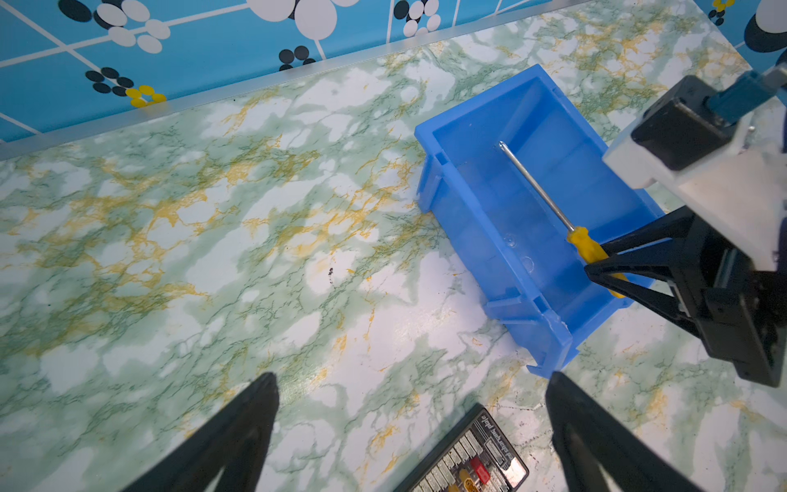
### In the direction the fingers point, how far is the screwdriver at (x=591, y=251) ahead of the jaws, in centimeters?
13.6 cm forward.

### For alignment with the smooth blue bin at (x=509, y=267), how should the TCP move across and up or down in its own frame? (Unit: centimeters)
It's 8.6 cm right and 3.2 cm down in the gripper's frame.

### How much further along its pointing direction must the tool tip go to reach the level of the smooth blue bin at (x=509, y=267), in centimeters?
Around 12.1 cm to go.

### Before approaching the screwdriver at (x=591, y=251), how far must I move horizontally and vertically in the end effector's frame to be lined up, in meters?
To center the screwdriver at (x=591, y=251) on the tool axis, the gripper moves 0.158 m right and 0.027 m down.

